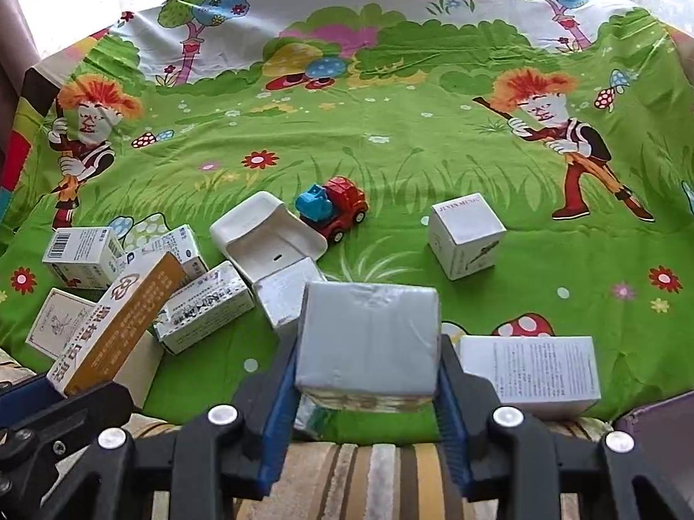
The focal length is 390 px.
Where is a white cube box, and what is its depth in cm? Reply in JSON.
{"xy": [465, 235], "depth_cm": 25.0}
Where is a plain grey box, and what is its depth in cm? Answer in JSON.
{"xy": [368, 341], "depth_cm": 10.7}
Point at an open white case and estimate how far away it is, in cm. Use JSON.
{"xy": [268, 238], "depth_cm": 30.6}
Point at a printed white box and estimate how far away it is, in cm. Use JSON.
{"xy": [531, 369], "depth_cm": 19.0}
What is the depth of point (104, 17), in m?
0.516
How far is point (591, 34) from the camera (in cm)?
42.9
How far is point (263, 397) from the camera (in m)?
0.088
